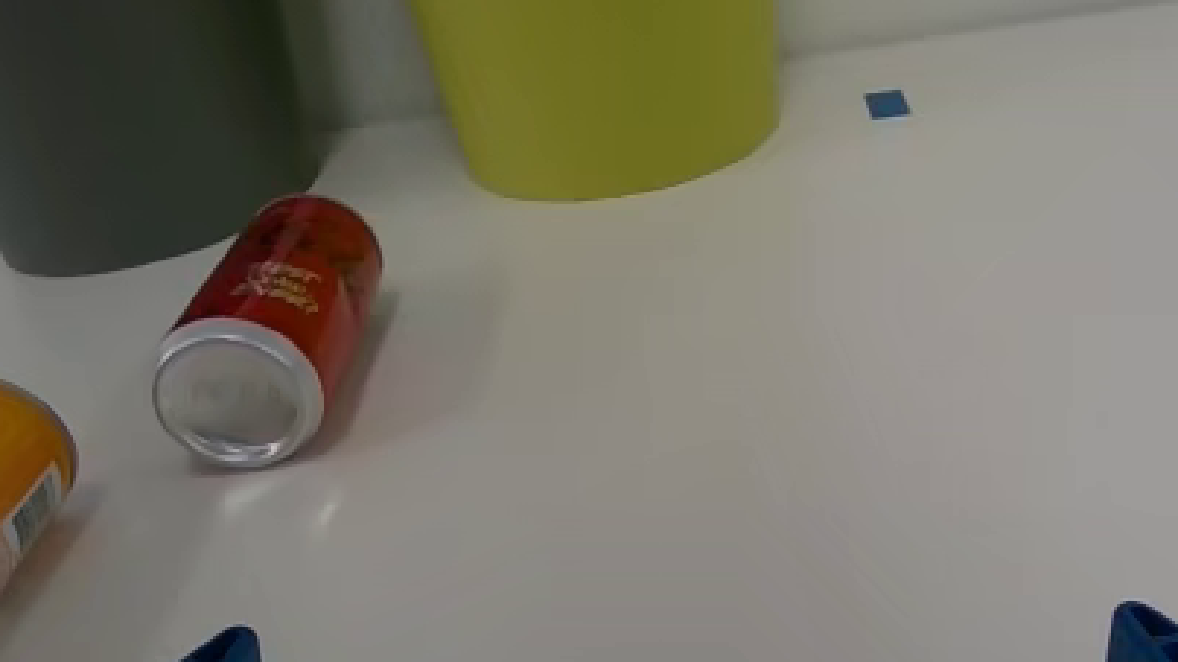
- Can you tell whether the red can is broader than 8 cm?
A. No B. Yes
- A
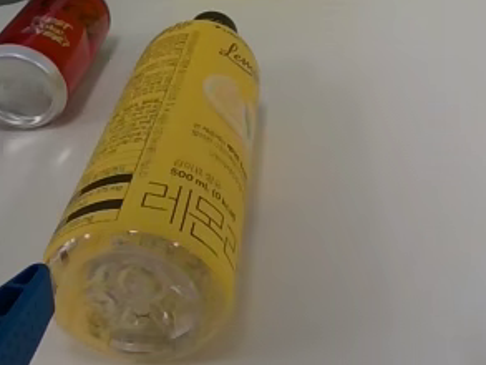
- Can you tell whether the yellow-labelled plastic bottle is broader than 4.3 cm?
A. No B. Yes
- B
